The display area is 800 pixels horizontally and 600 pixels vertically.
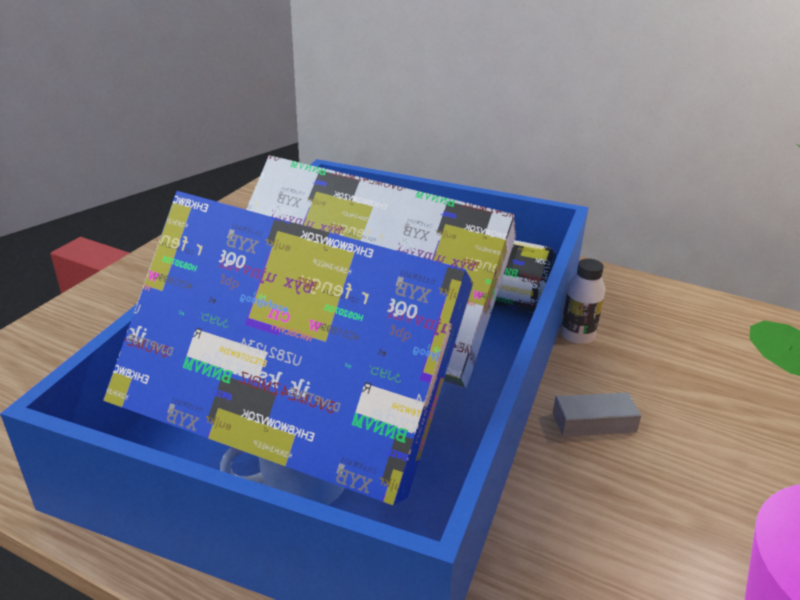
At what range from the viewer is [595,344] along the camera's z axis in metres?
0.92

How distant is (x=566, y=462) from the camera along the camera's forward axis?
75.4 cm

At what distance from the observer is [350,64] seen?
1.29m

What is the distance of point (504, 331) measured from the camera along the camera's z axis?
93.8 centimetres

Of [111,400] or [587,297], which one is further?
[587,297]

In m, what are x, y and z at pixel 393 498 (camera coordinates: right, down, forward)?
(-0.005, 0.152, 0.565)

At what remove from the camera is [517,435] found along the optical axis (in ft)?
2.42

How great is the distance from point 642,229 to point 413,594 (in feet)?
2.70

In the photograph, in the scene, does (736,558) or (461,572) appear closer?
(461,572)

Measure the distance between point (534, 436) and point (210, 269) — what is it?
15.06 inches

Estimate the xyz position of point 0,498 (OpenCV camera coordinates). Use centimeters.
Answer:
(-37.8, 18.8, 69.8)

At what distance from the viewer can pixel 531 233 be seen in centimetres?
101.2

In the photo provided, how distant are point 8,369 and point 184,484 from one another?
1.335 feet

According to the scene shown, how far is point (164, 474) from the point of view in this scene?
0.58 meters

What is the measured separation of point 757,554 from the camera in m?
0.52

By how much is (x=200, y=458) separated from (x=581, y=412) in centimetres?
39.6

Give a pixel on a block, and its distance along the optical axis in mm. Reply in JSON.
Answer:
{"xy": [596, 414], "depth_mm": 777}

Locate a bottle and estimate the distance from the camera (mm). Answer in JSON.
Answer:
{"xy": [583, 302], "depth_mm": 892}
